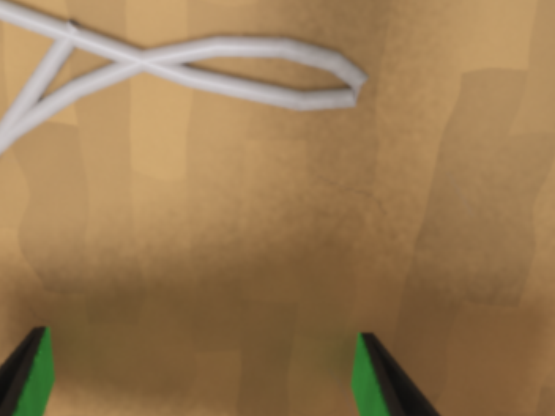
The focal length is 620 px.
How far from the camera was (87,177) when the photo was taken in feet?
0.395

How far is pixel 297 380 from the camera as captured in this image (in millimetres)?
150

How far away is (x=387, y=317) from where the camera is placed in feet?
0.467

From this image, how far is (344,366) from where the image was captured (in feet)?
0.487

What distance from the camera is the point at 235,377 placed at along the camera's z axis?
0.148 m

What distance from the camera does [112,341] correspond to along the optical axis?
141 millimetres

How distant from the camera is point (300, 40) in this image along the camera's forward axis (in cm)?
11.0
